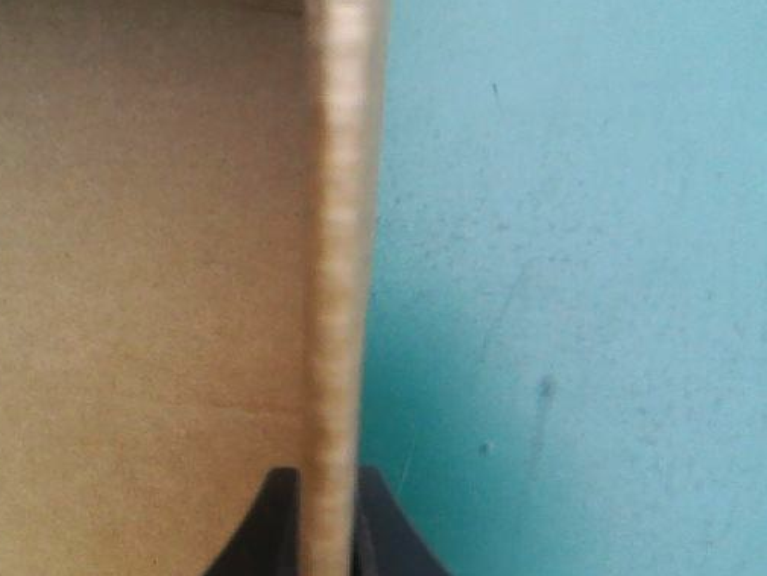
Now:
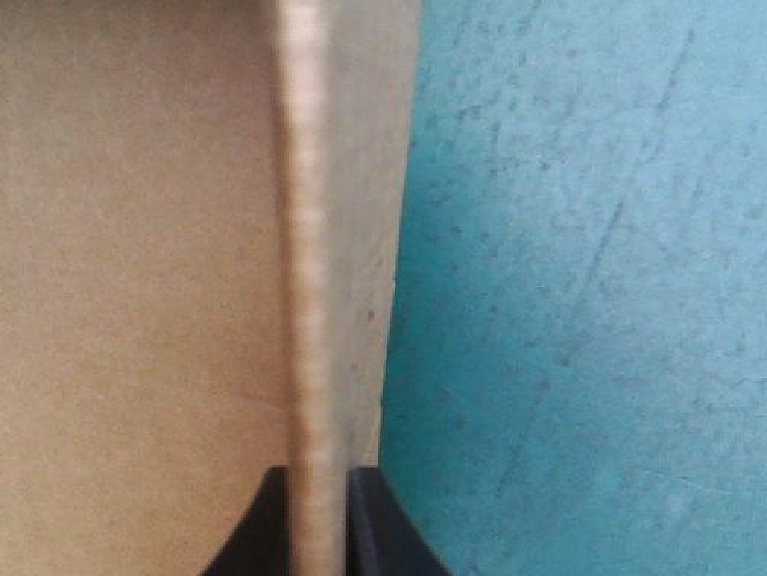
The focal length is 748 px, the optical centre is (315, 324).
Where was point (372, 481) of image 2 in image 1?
on the gripper
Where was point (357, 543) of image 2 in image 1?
on the gripper
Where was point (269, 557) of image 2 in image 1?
on the gripper
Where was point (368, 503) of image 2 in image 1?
on the gripper
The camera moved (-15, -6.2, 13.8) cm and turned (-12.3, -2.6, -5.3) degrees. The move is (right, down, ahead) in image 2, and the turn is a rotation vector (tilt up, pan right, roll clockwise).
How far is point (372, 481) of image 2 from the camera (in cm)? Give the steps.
In image 1: it moves with the camera, so can't triangulate
Estimated depth ≈ 11.3 cm
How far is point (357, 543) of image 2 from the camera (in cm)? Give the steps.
In image 1: it moves with the camera, so can't triangulate
Estimated depth ≈ 9.4 cm
